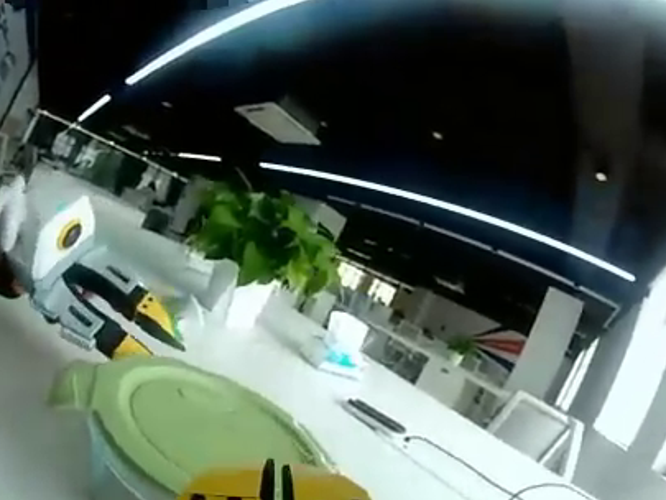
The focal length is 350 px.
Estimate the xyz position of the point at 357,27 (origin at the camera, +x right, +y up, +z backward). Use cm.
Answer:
(25.3, 176.2, -234.3)

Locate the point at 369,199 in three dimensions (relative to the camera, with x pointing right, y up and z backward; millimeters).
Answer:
(544, 748, -5148)

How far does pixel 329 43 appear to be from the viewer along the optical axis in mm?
2673

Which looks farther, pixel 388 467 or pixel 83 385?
pixel 388 467

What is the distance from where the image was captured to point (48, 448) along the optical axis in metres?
0.145

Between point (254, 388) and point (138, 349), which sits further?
point (254, 388)

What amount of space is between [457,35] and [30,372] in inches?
104.28

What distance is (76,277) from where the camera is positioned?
0.810ft

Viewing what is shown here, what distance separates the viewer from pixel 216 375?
254 mm

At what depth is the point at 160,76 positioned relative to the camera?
13.480 ft

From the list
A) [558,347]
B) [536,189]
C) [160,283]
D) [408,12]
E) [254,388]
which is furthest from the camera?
[558,347]

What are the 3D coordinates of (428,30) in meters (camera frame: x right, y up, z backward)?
(0.721, 1.570, -2.062)

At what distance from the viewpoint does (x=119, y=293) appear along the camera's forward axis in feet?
0.849

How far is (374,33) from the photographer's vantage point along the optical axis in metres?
2.349

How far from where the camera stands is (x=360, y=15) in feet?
7.242

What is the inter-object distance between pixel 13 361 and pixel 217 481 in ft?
0.892

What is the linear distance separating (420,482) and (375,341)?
395.3cm

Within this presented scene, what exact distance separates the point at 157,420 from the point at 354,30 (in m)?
2.919

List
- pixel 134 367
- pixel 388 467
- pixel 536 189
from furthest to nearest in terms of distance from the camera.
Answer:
pixel 536 189 > pixel 388 467 > pixel 134 367

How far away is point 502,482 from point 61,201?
2.597 ft

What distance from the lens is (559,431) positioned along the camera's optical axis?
1.316 m

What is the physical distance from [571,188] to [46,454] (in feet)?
11.888

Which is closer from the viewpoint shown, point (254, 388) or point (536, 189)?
point (254, 388)
